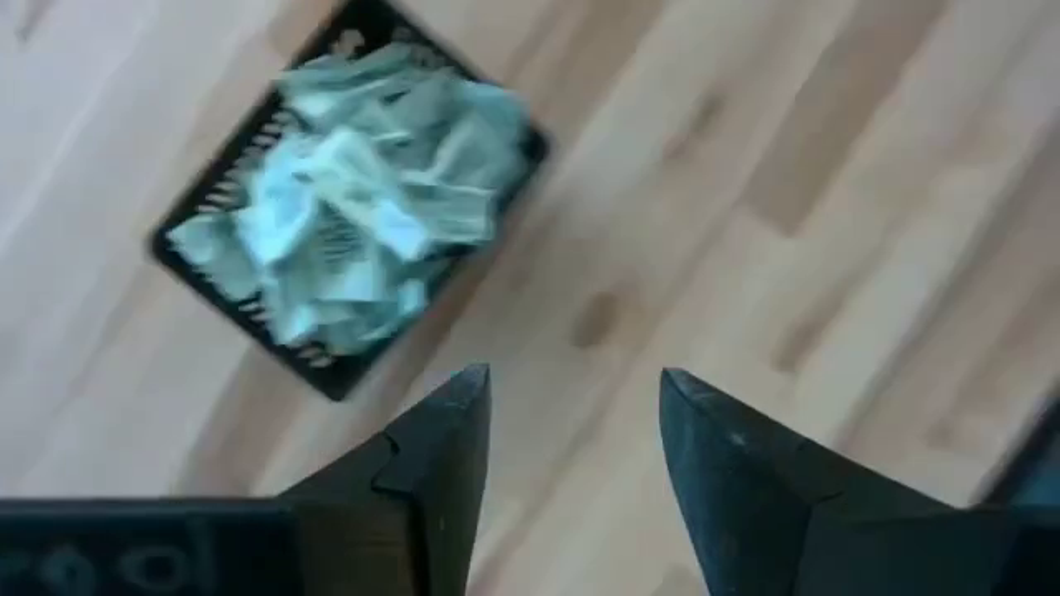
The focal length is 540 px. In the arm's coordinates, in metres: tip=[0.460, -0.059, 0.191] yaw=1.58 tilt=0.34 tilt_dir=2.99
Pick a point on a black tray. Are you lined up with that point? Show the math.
Black tray: at (370, 30)
Spot straight below the gripper: (535, 334)
Error right in the image ≈ -0.075 m
Error up in the image ≈ 0.137 m
Image right, in the arm's axes = (cos(yaw), sin(yaw)) = (cos(1.58), sin(1.58)) = (-0.009, 1.000)
Image up, in the arm's axes = (-sin(yaw), cos(yaw)) = (-1.000, -0.009)
Move = error right * image right + error up * image up = -0.075 * (-0.009, 1.000) + 0.137 * (-1.000, -0.009) = (-0.136, -0.076) m
Goal = tip + move = (0.460, -0.059) + (-0.136, -0.076) = (0.324, -0.135) m
Distance to move = sqrt((-0.136)^2 + (-0.076)^2) = 0.156 m
Lined up (within 0.02 m)? 0.156 >= 0.02, so no
